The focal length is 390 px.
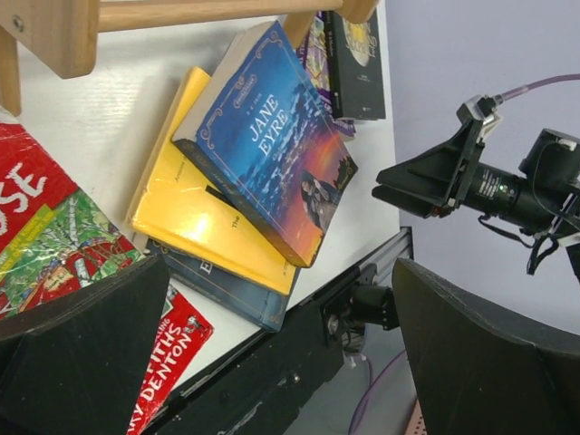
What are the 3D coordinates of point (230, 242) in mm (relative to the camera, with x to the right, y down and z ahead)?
(-56, 24, 375)

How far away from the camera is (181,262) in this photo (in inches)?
13.67

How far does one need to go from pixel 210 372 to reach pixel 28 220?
0.895 feet

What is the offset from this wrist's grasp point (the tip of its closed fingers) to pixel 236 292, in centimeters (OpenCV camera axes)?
(-5.2, 5.9, 25.4)

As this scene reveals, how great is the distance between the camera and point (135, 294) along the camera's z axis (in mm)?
119

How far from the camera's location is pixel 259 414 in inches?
18.28

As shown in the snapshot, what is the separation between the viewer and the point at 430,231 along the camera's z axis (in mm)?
862

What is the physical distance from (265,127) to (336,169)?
0.13m

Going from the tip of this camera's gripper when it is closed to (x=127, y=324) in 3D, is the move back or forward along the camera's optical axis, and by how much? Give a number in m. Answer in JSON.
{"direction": "back", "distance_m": 0.037}

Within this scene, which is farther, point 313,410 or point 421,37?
point 421,37

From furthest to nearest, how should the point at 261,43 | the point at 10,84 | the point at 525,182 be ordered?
the point at 525,182, the point at 261,43, the point at 10,84

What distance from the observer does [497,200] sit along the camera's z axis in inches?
17.52

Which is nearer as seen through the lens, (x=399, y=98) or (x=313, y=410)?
(x=313, y=410)

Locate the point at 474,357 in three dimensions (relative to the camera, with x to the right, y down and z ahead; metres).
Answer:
(0.039, 0.030, 0.082)

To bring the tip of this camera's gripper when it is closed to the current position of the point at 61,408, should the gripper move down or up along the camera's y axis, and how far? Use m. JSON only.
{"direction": "down", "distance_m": 0.022}

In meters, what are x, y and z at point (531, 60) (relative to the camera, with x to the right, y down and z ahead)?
(0.423, -0.275, 0.680)

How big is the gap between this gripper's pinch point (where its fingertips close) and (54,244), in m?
0.14

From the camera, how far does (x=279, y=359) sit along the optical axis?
49.6 centimetres

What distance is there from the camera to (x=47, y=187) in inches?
7.89

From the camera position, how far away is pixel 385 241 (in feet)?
2.58

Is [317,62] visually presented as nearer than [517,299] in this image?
Yes

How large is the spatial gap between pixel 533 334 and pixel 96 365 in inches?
3.87

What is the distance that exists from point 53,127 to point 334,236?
0.42 metres

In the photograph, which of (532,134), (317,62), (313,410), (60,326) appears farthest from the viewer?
(532,134)

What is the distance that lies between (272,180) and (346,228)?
29.6cm

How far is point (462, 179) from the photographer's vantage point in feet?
1.42

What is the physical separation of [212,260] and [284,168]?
0.11 metres
